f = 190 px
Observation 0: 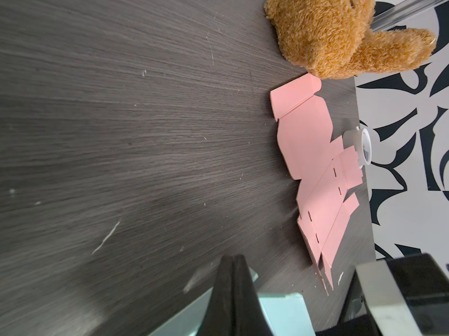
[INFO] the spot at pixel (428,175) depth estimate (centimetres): 51
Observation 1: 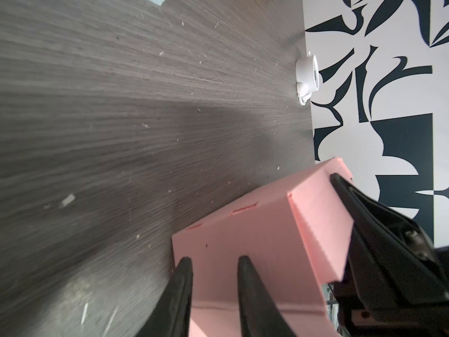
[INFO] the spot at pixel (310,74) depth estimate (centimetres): 48
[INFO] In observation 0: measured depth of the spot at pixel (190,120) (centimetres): 19
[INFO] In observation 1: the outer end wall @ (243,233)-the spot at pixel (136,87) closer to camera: outer end wall @ (243,233)
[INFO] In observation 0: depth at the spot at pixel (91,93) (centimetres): 14
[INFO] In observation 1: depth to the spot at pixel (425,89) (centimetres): 55
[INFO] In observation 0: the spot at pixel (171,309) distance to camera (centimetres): 17
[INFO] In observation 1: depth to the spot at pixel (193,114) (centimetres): 17
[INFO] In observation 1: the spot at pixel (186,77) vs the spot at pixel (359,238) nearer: spot at pixel (359,238)
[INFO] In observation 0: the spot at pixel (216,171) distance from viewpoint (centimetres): 20
